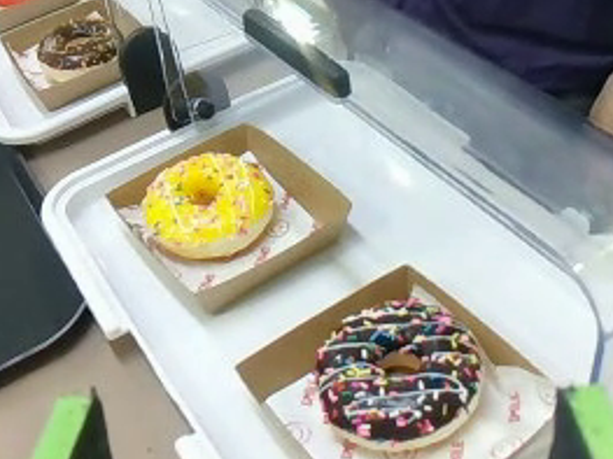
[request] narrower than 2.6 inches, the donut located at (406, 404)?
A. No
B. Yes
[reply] A. No
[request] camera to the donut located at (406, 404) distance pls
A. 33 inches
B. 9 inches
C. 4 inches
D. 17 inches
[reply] D. 17 inches
